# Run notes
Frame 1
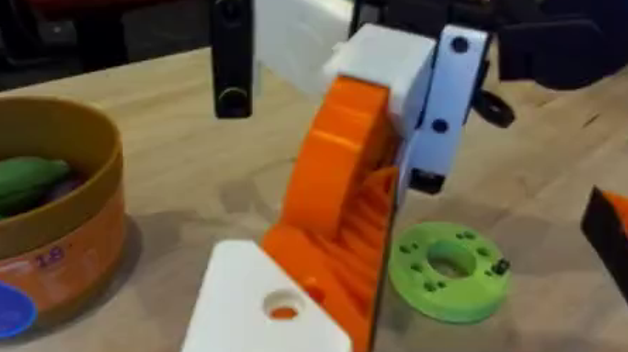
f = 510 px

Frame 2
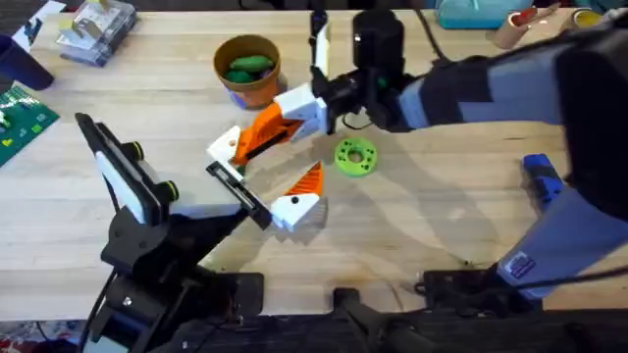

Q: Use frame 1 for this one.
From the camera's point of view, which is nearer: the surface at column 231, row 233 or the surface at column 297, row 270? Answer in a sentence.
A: Of the surface at column 231, row 233 and the surface at column 297, row 270, nearest the camera position is the surface at column 297, row 270.
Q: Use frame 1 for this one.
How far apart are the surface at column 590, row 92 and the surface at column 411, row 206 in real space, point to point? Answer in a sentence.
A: distance from the surface at column 590, row 92 to the surface at column 411, row 206 is roughly 378mm
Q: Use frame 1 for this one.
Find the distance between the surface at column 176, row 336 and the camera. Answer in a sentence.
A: Looking through the camera, the surface at column 176, row 336 is about 326mm away.
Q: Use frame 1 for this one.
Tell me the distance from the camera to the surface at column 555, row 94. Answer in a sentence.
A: The distance between the lens and the surface at column 555, row 94 is 639mm.
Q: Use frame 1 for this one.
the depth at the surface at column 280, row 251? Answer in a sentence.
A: The distance between the camera and the surface at column 280, row 251 comes out to 103mm.
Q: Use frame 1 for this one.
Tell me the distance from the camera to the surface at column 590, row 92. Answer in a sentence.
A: The z-distance from the camera to the surface at column 590, row 92 is 654mm.
